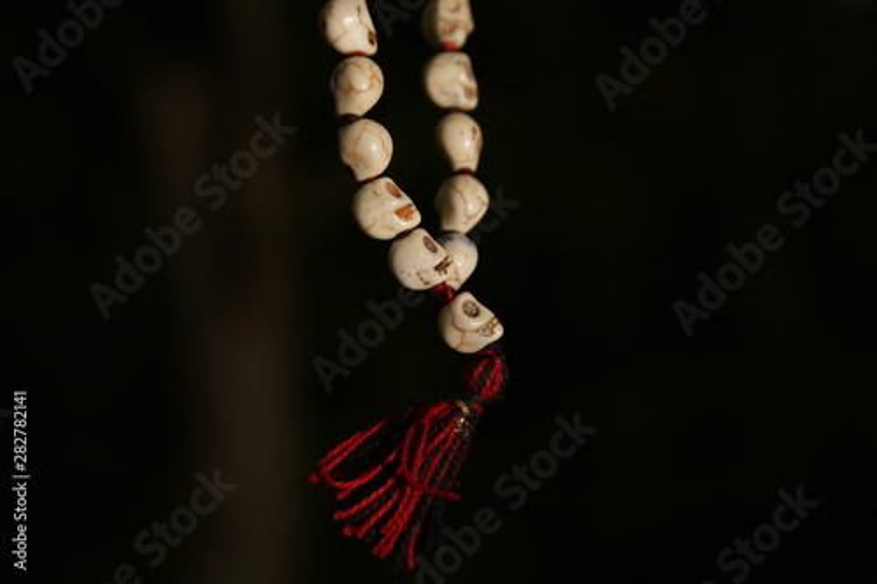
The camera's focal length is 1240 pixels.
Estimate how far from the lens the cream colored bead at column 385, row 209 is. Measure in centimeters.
19.8 cm

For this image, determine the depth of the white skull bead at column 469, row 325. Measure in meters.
0.200 m

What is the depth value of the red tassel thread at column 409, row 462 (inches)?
7.8 in

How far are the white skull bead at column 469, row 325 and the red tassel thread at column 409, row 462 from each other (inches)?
0.9 in

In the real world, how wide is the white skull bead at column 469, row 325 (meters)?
0.010 m

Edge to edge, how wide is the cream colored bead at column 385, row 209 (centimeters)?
0.9 cm

